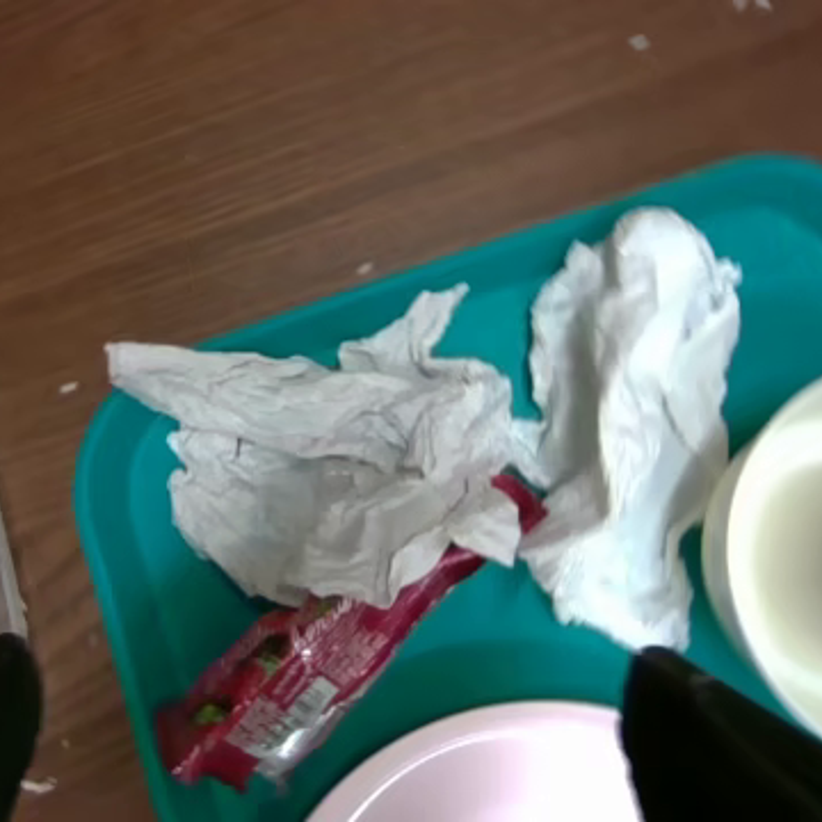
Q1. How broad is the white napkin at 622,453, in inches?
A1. 2.4 in or so.

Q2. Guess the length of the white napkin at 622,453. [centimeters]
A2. Probably 13.9 cm.

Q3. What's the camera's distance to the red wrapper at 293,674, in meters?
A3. Estimated at 0.223 m.

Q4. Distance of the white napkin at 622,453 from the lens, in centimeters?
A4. I'd say 22.4 cm.

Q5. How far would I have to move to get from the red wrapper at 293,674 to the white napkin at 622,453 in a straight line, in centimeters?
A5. My estimate is 12.0 cm.

